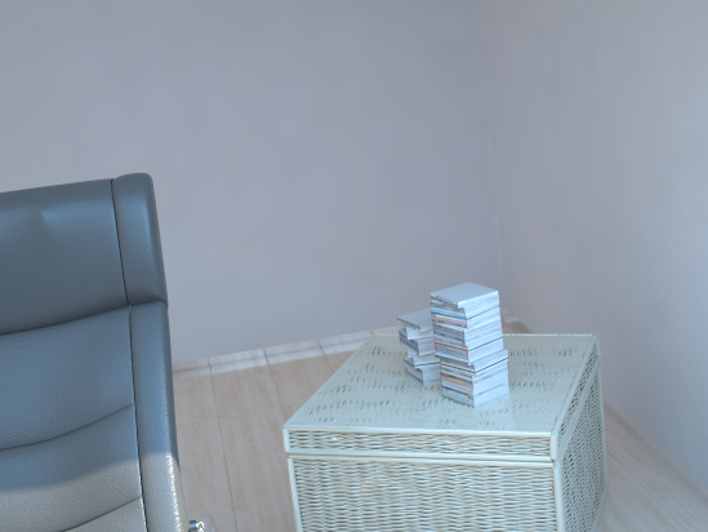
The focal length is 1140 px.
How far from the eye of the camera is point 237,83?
488 cm

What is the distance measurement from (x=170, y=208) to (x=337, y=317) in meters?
0.88

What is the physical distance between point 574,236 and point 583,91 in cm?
59

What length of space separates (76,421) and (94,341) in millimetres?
182

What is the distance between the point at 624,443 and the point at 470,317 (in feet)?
3.92

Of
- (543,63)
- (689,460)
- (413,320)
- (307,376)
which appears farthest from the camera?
(307,376)

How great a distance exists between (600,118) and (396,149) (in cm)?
144

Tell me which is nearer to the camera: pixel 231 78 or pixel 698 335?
pixel 698 335

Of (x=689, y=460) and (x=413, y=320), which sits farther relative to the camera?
(x=689, y=460)

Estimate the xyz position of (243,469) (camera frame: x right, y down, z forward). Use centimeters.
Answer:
(-39, 71, 404)

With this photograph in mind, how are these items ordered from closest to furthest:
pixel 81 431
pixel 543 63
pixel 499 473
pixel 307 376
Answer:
pixel 81 431 → pixel 499 473 → pixel 543 63 → pixel 307 376

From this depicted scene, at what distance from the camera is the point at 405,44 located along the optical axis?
4965 millimetres

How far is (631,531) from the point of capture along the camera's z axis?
3271mm

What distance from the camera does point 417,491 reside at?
9.72ft

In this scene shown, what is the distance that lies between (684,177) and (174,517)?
1.72 metres

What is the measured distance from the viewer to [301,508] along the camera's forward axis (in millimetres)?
3117

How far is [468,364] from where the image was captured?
9.72ft

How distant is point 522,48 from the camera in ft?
14.7

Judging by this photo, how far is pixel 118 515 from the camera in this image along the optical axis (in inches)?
93.6

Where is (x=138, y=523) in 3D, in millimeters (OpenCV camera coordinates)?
(-436, 523, 2365)

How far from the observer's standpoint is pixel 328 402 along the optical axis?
10.4 ft

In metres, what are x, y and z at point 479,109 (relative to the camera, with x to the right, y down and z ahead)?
(0.56, -0.70, 5.09)
